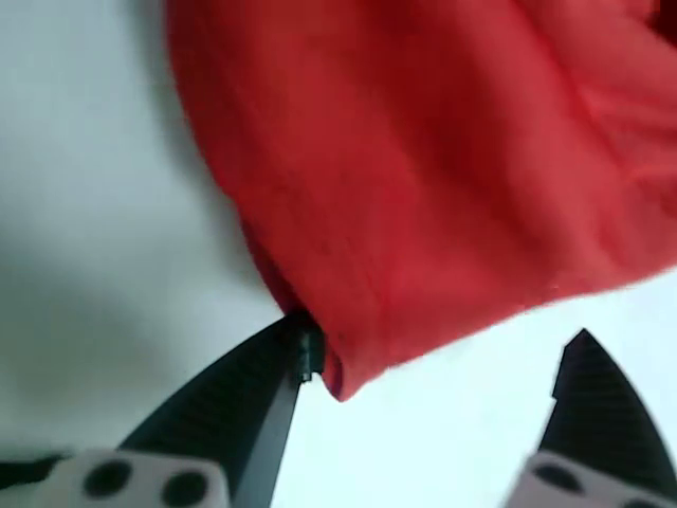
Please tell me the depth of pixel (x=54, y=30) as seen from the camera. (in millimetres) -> 104 millimetres
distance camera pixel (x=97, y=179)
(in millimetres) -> 115 millimetres
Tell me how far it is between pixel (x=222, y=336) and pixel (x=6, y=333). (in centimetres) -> 5.5 centimetres
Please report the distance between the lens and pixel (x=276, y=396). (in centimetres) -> 9.9 centimetres
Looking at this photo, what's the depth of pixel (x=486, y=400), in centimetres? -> 14.4 centimetres
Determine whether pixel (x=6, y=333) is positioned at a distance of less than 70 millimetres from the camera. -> no
